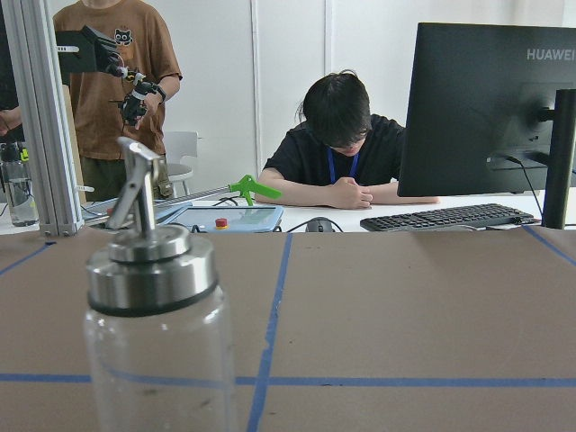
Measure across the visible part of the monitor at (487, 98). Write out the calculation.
Real size ≈ 31.3 cm
Edge pixels: (484, 192), (491, 25)
Apparent size = √((491 − 484)² + (192 − 25)²) = 167 px
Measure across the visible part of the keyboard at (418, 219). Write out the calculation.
Real size ≈ 45.7 cm
Edge pixels: (360, 224), (524, 212)
Apparent size = √((524 − 360)² + (224 − 212)²) = 164 px
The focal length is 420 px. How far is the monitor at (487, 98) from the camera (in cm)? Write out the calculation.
Depth = focal length × real size / apparent size = 420 × 31.3 / 167 = 78.7 cm
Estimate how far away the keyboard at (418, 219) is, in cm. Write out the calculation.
Depth = focal length × real size / apparent size = 420 × 45.7 / 164 = 117.0 cm
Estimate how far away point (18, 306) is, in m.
0.485
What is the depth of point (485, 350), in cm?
38.2
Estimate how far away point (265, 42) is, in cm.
244.4
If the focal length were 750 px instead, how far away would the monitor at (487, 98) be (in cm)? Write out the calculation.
Depth = focal length × real size / apparent size = 750 × 31.3 / 167 = 140.6 cm
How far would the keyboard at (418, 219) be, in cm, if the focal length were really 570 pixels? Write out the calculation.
Depth = focal length × real size / apparent size = 570 × 45.7 / 164 = 158.8 cm
